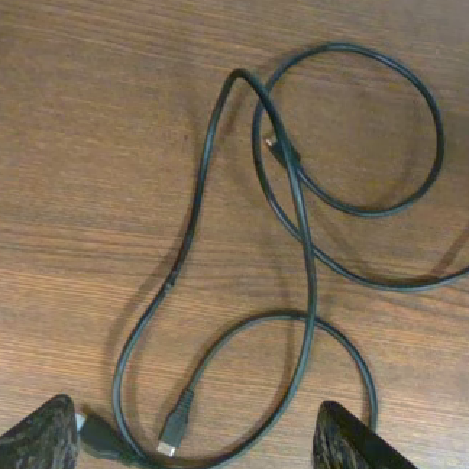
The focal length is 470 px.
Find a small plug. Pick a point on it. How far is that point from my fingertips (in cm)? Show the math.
Where the fingertips would meet: pixel (200, 423), depth ~ 9.5 cm
Small plug: pixel (177, 421), depth ~ 32.6 cm
Forward = object depth - fingertip depth = 32.6 - 9.5 = 23.1 cm
Right of the fingertips ~ -1.8 cm
Down from the fingertips ~ 8.0 cm
Total distance = sqrt(forward**2 + right**2 + down**2) = sqrt(23.1**2 + (-1.8)**2 + 8.0**2) = 24.5 cm
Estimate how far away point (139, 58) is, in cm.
36.6
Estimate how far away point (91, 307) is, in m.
0.337
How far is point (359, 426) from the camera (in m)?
0.079
